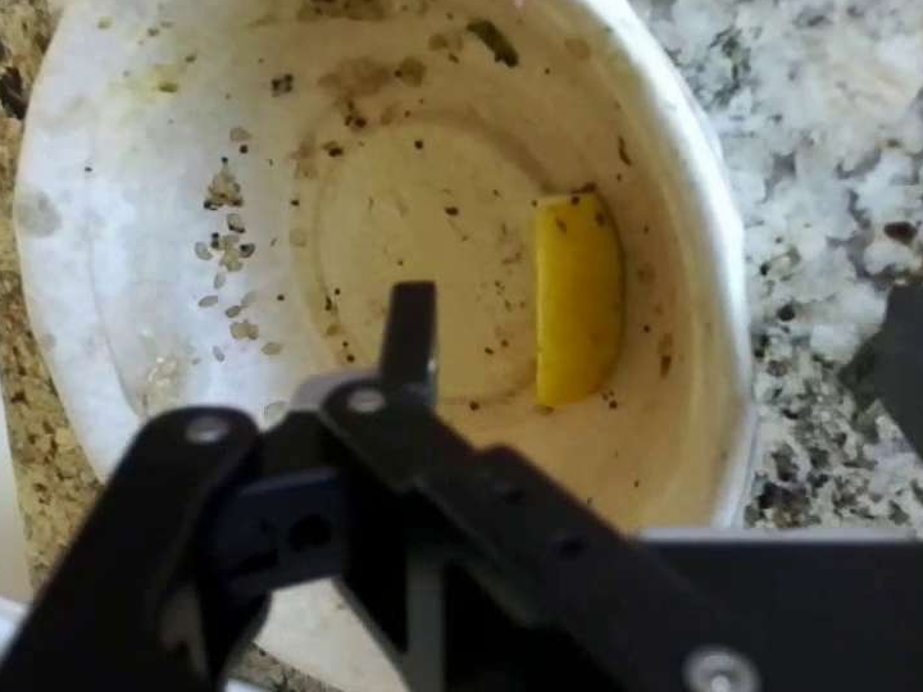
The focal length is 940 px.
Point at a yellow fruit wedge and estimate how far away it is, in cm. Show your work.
Location: (578, 242)
Opposite edges: (580, 192), (580, 399)
Size in the image = 399 - 192 = 207 px
Real size ≈ 5.3 cm
Distance = focal length × real size / size in the image = 940 × 5.3 / 207 = 24.1 cm
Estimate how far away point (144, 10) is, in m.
0.213
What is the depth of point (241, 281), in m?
0.265
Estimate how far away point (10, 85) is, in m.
0.350
